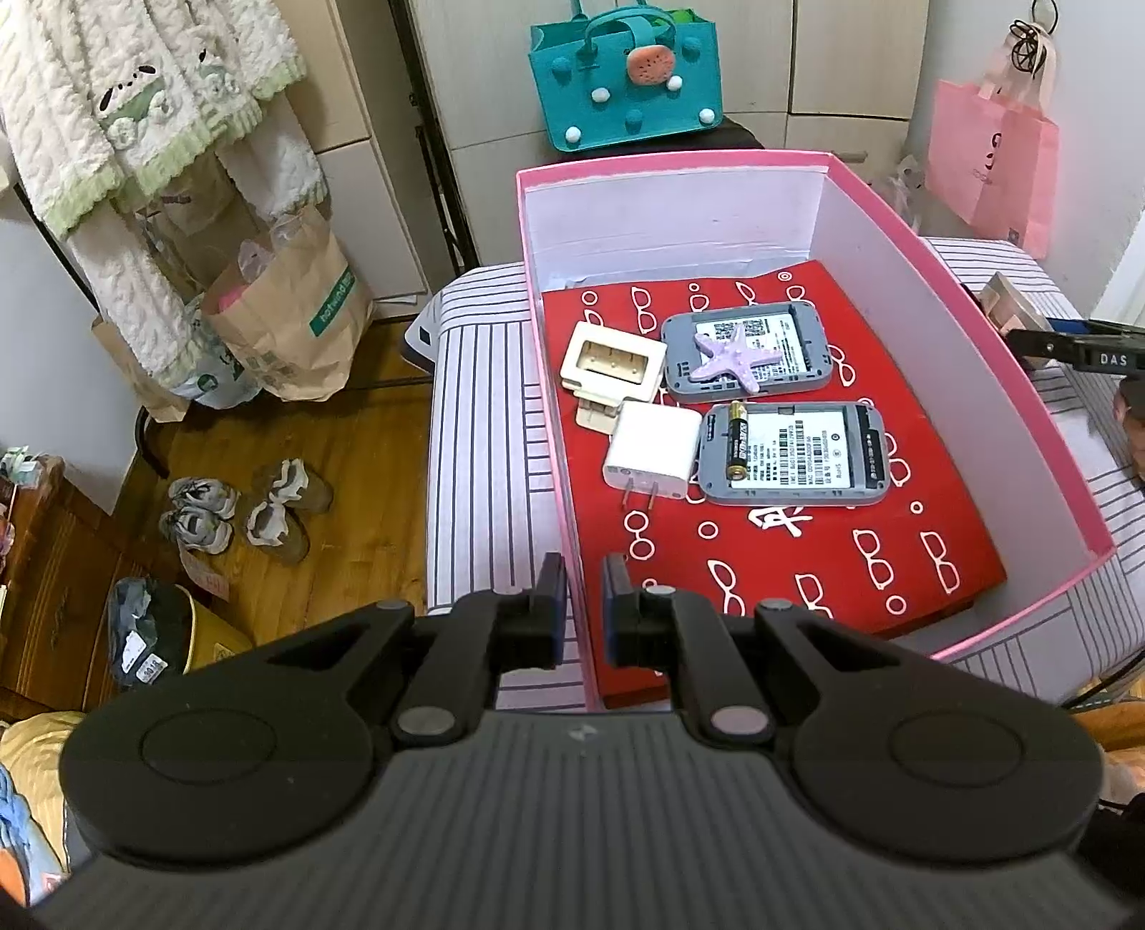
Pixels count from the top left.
To get the pink box at (x=678, y=214) to the position of the white charger at (x=653, y=443), move it in camera terms 1.0 inches to the left, 5.7 inches down and 2.1 inches back.
Vertical direction in the photo, the pink box at (x=678, y=214) to the battery: down.
Toward the purple starfish, the pink box at (x=678, y=214) must move in the image in this vertical direction: down.
